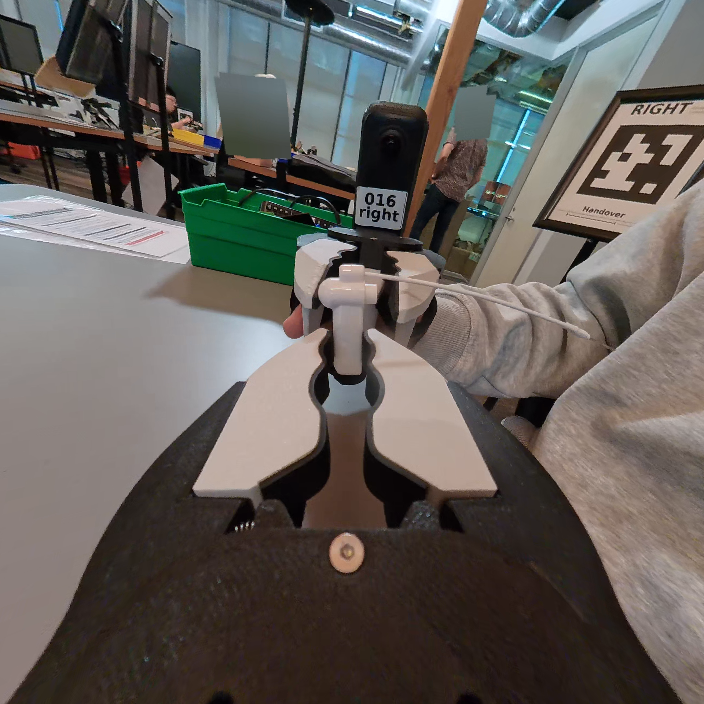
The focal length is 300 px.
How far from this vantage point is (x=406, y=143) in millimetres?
200

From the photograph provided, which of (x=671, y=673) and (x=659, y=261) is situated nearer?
(x=671, y=673)

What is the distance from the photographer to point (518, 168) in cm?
452.4

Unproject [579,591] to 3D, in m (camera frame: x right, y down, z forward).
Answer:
(0.037, 0.039, 0.049)

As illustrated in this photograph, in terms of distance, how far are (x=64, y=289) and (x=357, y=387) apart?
1.096 feet

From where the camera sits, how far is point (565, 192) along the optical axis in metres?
0.71

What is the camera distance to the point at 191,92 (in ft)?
14.97

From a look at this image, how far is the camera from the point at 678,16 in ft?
6.19

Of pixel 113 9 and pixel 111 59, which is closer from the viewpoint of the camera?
pixel 113 9

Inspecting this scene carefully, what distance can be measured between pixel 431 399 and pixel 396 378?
1.3 cm

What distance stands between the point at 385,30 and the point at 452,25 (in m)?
3.51

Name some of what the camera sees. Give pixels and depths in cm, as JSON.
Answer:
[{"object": "green bin", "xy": [236, 236], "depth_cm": 43.5}, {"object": "framed marker sign", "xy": [628, 160], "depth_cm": 63.1}, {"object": "grey table", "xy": [114, 343], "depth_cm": 27.0}]

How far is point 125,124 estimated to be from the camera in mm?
896

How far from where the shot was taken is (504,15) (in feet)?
9.19

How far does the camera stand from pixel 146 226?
56.5cm

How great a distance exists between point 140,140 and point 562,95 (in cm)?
394.8

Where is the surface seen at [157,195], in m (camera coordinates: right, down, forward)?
(-1.802, -1.449, 2.731)

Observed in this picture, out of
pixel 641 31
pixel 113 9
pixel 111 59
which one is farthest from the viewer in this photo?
pixel 641 31
